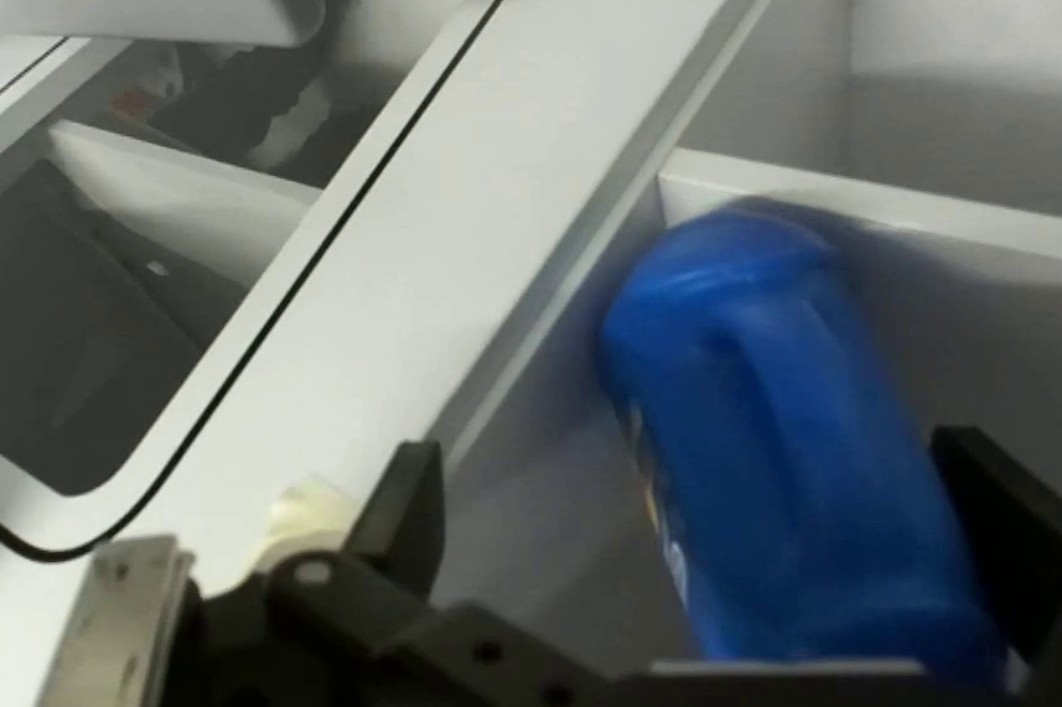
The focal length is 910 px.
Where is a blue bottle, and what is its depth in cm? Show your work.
Position in the image: (793, 417)
Opposite edges: (657, 524), (919, 426)
Apparent span = √((919 - 657)² + (524 - 426)²) = 280 px
Physical span ≈ 4.7 cm
Depth = focal length · physical span / apparent span = 910 · 4.7 / 280 = 15.3 cm
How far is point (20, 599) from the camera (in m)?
0.162
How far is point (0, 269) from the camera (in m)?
0.303
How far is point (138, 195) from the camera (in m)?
0.297
